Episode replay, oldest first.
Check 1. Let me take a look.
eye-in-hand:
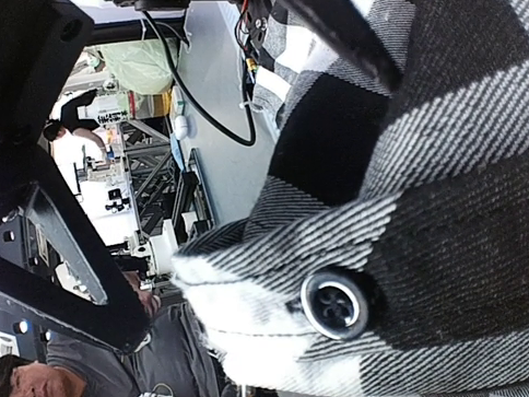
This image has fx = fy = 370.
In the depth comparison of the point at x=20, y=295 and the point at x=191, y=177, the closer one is the point at x=20, y=295.
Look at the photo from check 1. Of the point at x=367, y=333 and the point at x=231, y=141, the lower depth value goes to the point at x=367, y=333.
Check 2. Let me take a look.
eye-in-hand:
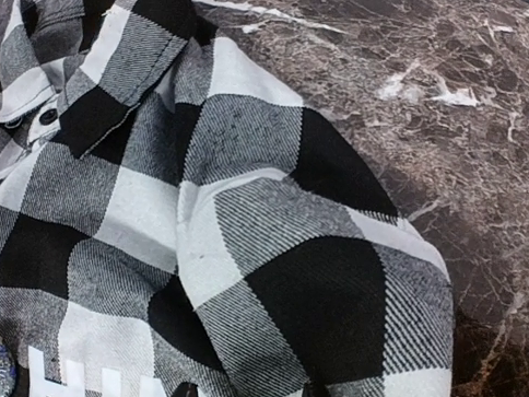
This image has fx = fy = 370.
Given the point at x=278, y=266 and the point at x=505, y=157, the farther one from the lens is the point at x=505, y=157.
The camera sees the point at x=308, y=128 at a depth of 5.2 inches.
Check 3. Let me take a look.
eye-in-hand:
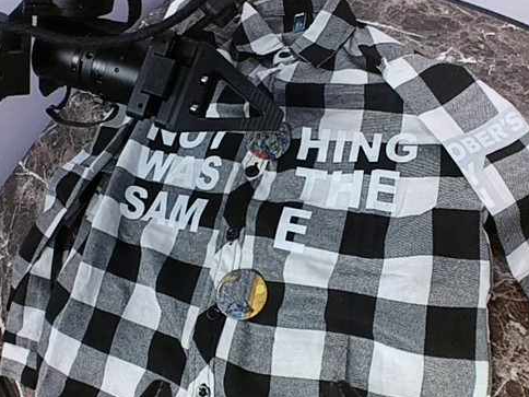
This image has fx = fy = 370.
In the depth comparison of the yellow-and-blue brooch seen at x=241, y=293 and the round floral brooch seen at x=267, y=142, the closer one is the yellow-and-blue brooch.
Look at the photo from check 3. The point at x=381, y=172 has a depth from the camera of 11.9 inches.
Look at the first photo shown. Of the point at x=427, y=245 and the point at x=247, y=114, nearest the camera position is the point at x=427, y=245.
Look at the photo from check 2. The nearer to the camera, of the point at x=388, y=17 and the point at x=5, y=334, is the point at x=5, y=334.
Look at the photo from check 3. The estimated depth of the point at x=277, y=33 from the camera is 17.2 inches.
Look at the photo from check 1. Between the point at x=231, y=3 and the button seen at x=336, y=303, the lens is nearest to the button seen at x=336, y=303.
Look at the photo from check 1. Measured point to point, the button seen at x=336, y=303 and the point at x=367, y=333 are 0.3 inches apart.
